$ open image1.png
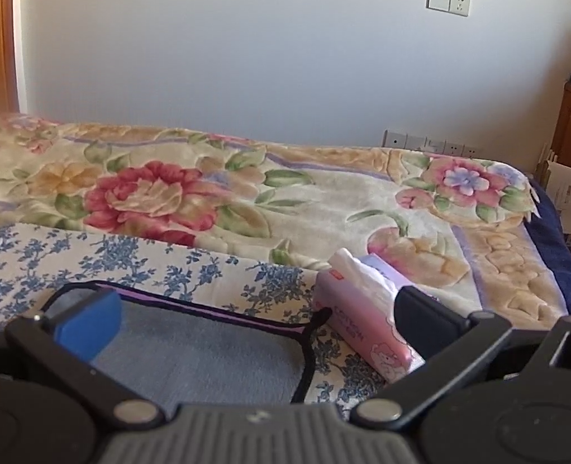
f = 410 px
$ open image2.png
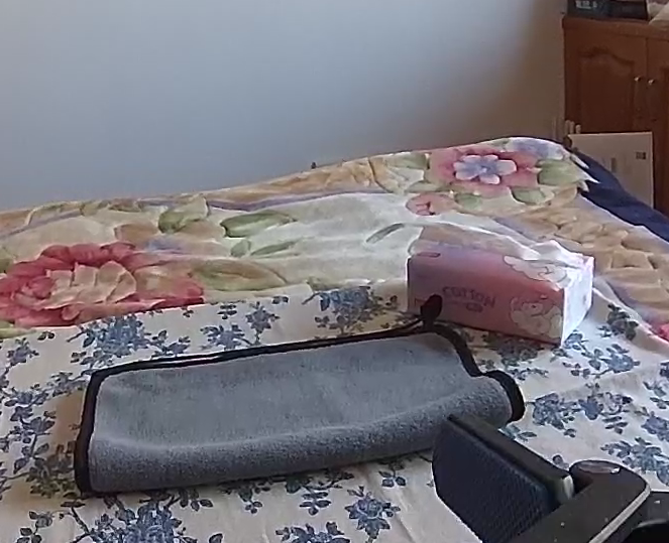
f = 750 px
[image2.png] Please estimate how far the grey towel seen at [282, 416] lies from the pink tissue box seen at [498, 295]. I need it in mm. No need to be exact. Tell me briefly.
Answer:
roughly 238 mm
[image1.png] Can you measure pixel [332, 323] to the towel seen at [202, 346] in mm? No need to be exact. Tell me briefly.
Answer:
About 149 mm, straight-line.
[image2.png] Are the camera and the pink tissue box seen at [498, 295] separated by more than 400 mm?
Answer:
Yes.
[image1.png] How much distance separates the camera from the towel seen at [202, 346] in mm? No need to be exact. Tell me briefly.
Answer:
Close to 416 mm.
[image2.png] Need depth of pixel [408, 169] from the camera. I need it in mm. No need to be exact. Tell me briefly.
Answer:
Somewhere near 1206 mm.
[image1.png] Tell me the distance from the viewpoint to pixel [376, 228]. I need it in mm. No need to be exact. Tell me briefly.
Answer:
Depth: 706 mm.
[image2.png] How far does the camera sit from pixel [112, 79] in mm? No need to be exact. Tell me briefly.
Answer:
Close to 1777 mm.
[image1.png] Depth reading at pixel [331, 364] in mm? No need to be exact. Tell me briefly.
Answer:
It's about 425 mm away.
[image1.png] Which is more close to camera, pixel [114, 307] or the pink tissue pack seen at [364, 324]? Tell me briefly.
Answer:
Pixel [114, 307] sits closer.
